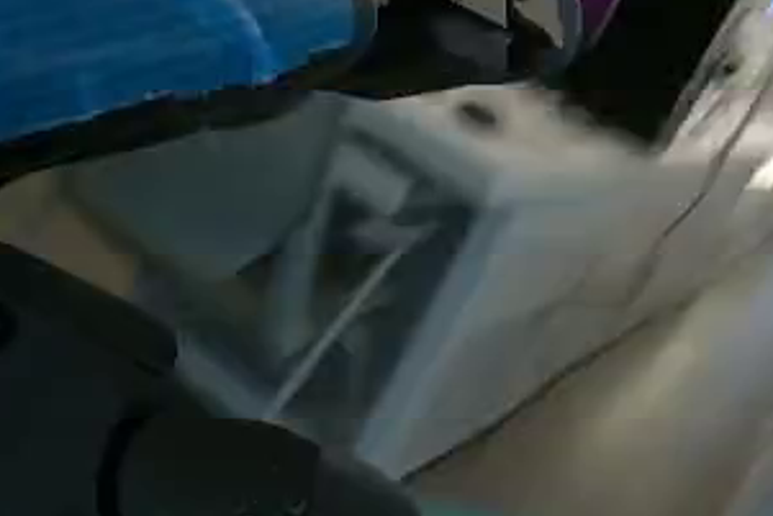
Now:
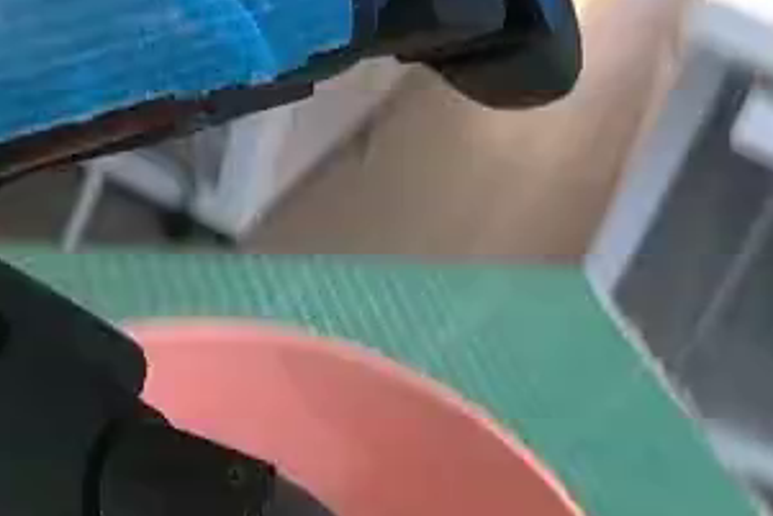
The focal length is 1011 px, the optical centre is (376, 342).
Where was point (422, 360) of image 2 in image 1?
out of view
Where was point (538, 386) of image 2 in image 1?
out of view
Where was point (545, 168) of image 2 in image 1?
out of view
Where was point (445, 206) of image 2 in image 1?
out of view
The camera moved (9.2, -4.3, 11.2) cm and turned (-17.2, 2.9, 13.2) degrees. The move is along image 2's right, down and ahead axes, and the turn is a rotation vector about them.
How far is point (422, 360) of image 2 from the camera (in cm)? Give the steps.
In image 1: out of view, so can't triangulate
Depth ≈ 48.6 cm
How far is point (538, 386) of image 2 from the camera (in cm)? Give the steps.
In image 1: out of view, so can't triangulate
Depth ≈ 49.7 cm
